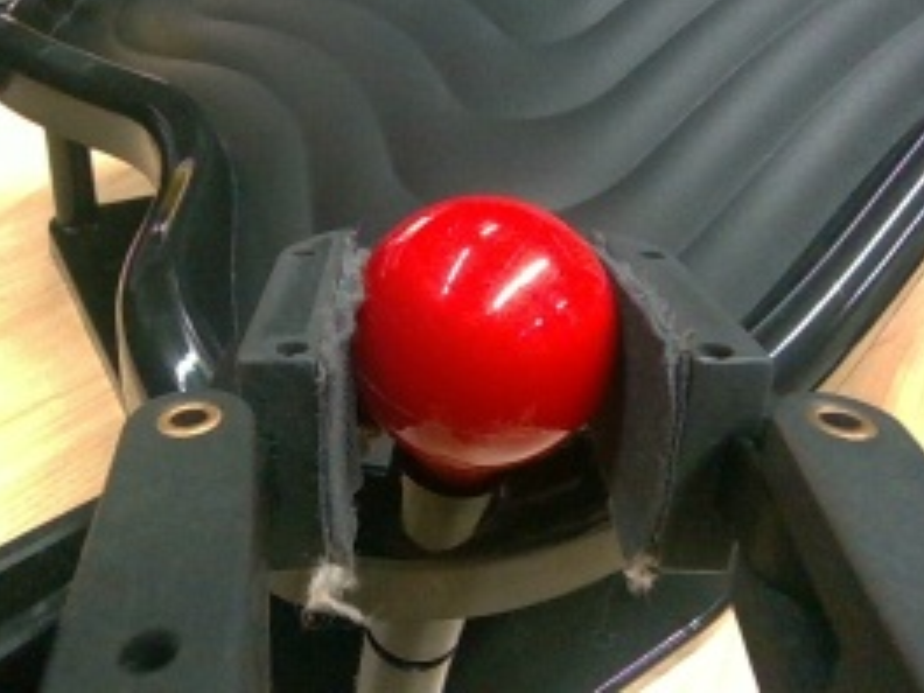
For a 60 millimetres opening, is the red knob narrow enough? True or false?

true

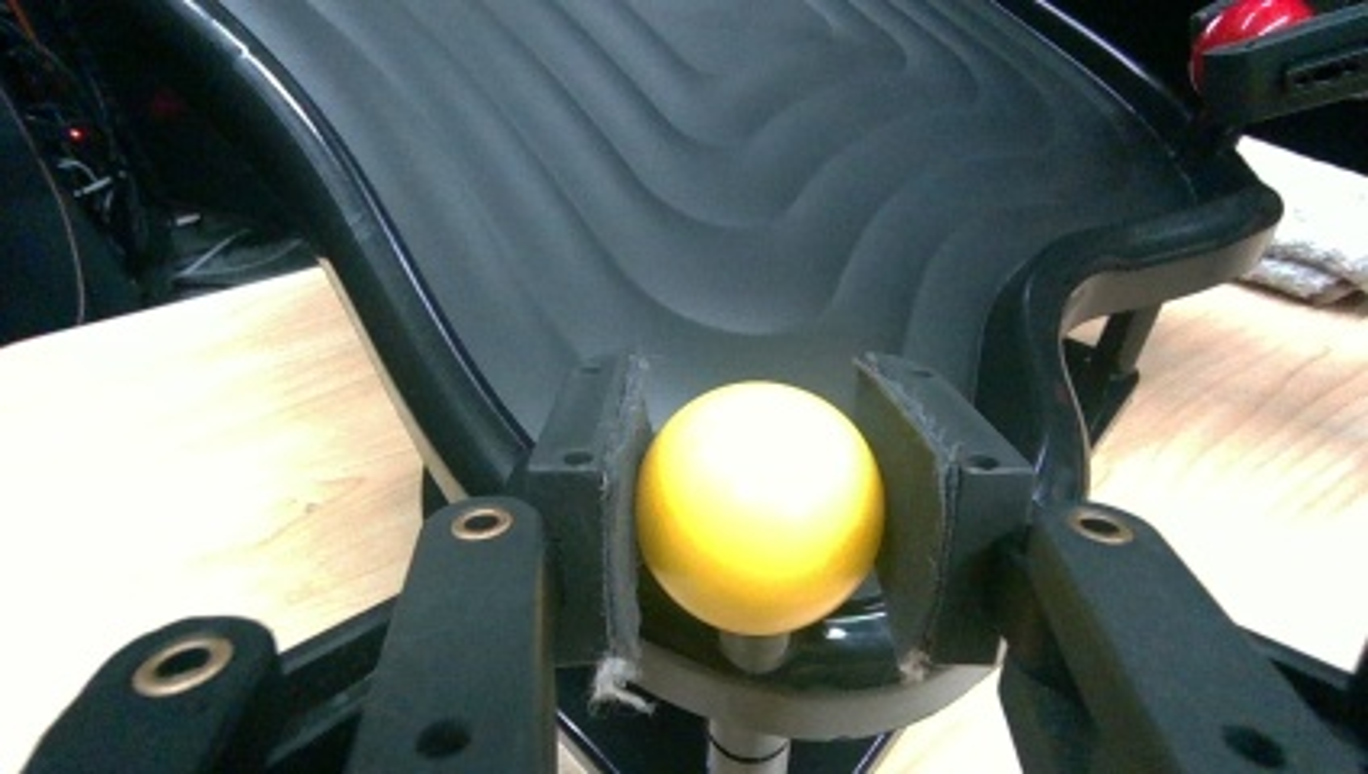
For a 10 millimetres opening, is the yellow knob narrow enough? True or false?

false

